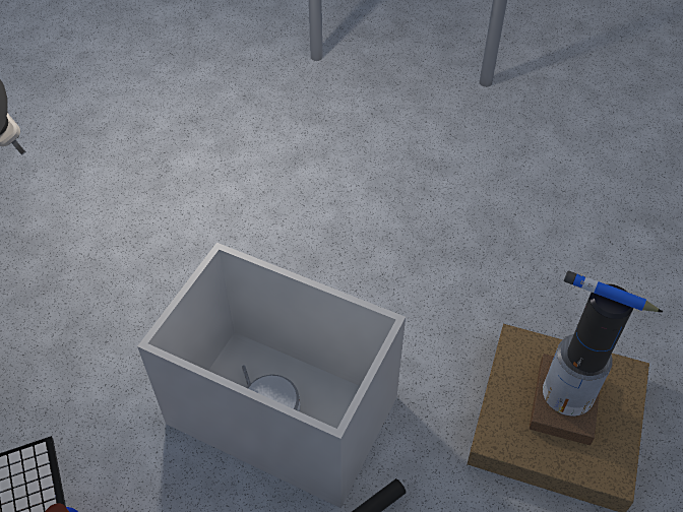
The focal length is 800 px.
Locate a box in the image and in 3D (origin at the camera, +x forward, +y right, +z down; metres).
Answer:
(554, 455), at (1.144, 0.304, 0.285)

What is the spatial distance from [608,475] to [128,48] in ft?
4.45

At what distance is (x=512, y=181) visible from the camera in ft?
5.08

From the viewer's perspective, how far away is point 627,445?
1.15 meters

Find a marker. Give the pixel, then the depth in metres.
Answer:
(609,292), 0.975 metres

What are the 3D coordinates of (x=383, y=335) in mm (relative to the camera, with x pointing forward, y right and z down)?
(1123, 59, 112)

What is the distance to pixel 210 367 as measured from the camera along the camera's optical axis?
128.3 cm

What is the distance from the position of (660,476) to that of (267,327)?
624 mm

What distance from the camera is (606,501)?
1.12m

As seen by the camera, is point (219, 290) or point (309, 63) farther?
point (309, 63)

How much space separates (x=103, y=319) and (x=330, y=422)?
17.01 inches

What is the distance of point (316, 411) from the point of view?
1.23 m

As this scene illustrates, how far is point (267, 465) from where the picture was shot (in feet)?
3.78

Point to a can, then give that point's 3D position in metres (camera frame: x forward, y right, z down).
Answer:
[598, 332], at (1.001, 0.320, 0.096)

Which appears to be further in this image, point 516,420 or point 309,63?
point 309,63

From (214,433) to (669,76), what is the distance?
1256 mm

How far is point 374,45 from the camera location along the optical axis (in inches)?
71.74

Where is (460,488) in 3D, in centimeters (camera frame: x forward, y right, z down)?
(115.9, 17.3, 33.7)

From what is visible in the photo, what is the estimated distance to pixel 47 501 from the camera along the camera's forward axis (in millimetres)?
1130

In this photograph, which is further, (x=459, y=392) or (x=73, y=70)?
(x=73, y=70)
